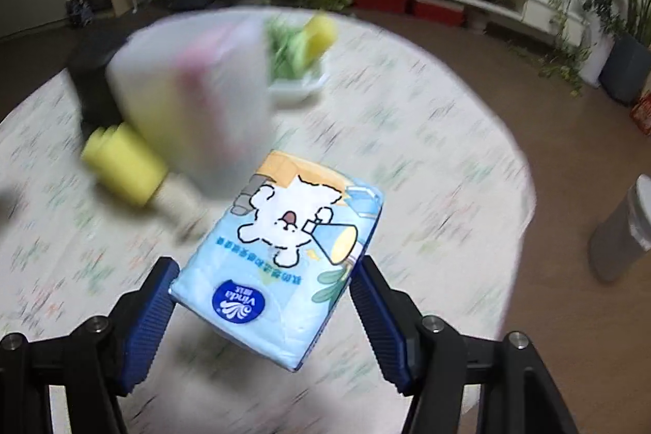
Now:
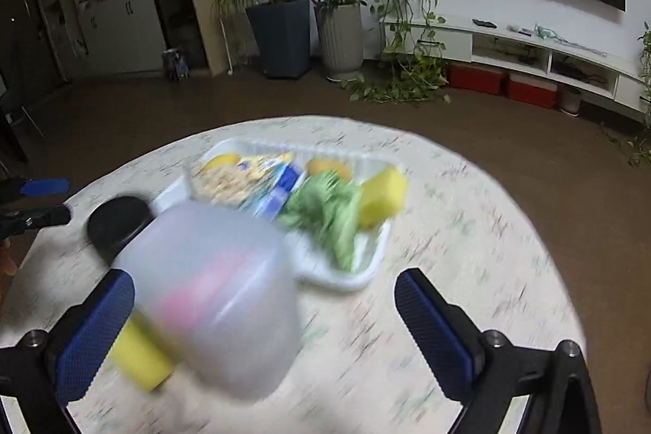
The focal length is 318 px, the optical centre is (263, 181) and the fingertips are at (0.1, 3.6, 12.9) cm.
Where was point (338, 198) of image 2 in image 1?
[290, 32]
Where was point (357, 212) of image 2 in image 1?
[306, 40]
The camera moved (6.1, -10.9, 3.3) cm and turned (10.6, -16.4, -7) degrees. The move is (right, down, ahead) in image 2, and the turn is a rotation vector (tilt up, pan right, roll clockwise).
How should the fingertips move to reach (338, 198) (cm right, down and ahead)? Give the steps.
Same point in image 1: (290, 32)
Lens distortion: too large to triangulate
Depth by eye: about 29.5 cm
Right of the camera = (x - centre x) * depth / focal length = (338 - 263) * 29.5 / 318 = 7.0 cm
Down from the camera = (y - centre y) * depth / focal length = (198 - 181) * 29.5 / 318 = 1.6 cm
Offset = (right, down, depth) - fingertips = (7.0, 1.6, 29.5) - (0.1, 3.6, 12.9) = (6.9, -2.0, 16.6) cm
If I closed now, would that point be between the fingertips? no
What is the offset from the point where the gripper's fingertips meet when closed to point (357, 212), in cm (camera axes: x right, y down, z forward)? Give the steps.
Same point in image 1: (306, 40)
Lens distortion: too large to triangulate
Depth by eye: about 28.8 cm
Right of the camera: about 8.9 cm
Down from the camera: about 2.9 cm
Offset = (right, down, depth) - fingertips = (8.9, 2.9, 28.8) - (0.1, 3.6, 12.9) = (8.8, -0.7, 15.9) cm
If I closed now, would that point be between the fingertips? no
